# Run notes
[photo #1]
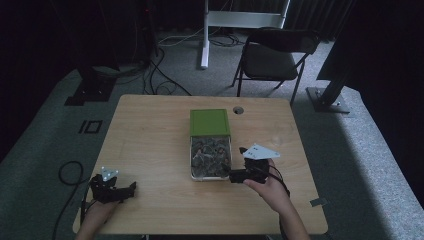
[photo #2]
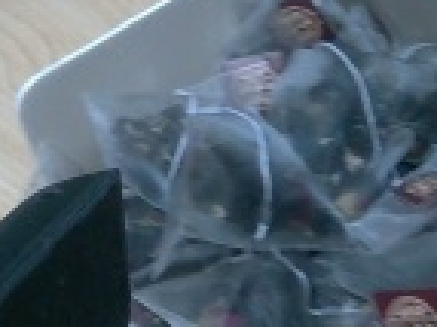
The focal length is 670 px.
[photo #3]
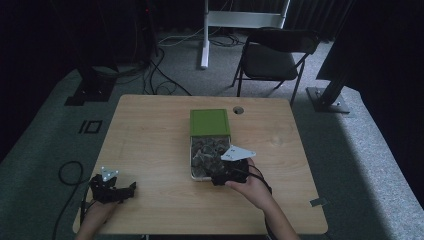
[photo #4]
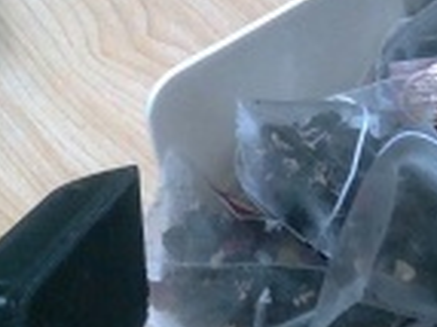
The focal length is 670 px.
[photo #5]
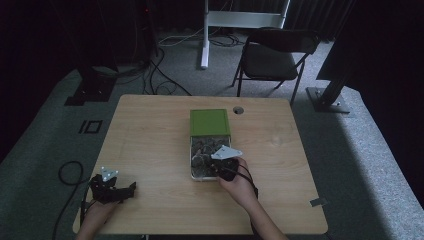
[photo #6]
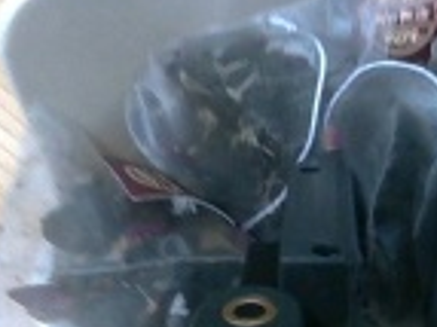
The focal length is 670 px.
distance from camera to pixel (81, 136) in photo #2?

Pixel (81, 136) in photo #2 has a depth from the camera of 212 millimeters.

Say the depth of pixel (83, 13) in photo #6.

Pixel (83, 13) in photo #6 appears at a camera distance of 113 millimeters.

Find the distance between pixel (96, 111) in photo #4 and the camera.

The camera is separated from pixel (96, 111) in photo #4 by 315 millimeters.

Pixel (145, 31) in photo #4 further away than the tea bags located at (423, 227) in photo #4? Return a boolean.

True

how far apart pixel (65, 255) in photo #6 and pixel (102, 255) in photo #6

The straight-line distance between pixel (65, 255) in photo #6 and pixel (102, 255) in photo #6 is 6 millimeters.

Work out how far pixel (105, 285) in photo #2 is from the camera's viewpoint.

Pixel (105, 285) in photo #2 lies at roughly 90 millimeters from the camera.

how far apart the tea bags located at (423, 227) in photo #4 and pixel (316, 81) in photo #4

The straight-line distance between the tea bags located at (423, 227) in photo #4 and pixel (316, 81) in photo #4 is 65 millimeters.

